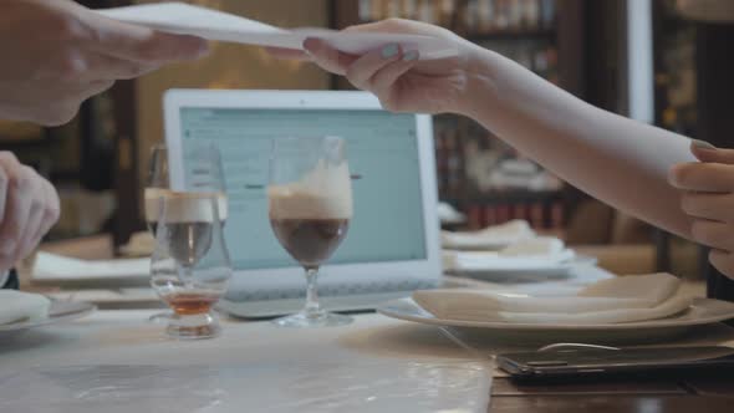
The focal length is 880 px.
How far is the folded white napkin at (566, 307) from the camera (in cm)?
78.3
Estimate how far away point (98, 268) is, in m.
1.47
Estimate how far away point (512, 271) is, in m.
1.46
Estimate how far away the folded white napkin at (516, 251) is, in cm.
153.4
